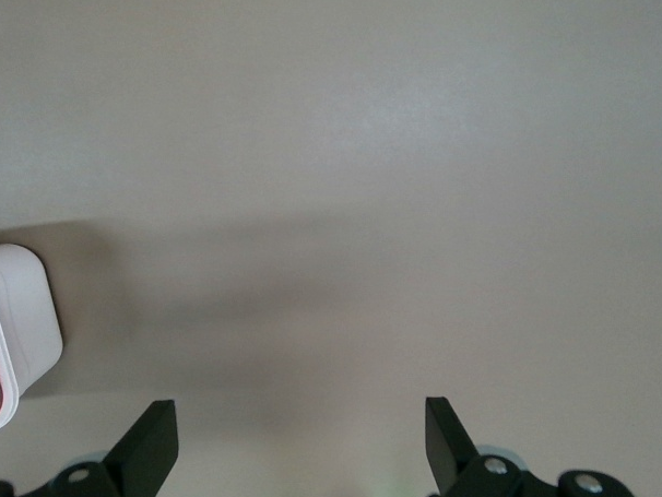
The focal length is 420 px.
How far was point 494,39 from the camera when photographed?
0.54 metres

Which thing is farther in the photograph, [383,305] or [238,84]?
[383,305]

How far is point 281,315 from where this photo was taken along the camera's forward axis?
2.033 feet

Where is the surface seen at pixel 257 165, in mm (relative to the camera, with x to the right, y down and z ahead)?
(-101, -113, 578)

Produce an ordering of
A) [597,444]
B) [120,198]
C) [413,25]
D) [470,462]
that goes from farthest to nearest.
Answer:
[597,444]
[120,198]
[413,25]
[470,462]

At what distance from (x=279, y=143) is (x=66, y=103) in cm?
29.4

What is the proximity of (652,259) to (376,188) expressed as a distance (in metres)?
0.40

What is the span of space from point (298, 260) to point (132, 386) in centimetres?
33.1

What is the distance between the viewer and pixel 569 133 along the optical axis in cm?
55.8

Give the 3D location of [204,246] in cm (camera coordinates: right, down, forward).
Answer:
(-18.0, -0.3, 60.2)

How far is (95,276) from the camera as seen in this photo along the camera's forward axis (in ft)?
2.02

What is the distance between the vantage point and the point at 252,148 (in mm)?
573

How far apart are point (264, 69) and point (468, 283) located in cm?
40.3

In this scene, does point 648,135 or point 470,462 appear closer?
point 470,462

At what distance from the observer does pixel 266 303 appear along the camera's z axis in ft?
2.02

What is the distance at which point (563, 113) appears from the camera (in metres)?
0.55

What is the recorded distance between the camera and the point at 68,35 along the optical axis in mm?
550

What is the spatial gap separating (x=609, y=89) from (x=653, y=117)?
7.1cm

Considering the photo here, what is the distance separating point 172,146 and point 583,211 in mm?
571

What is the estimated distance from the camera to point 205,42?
54.7 centimetres

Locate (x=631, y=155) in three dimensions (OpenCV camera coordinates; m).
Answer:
(0.401, -0.124, 0.561)

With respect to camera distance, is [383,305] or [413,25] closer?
[413,25]

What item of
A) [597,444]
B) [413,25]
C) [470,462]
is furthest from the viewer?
[597,444]
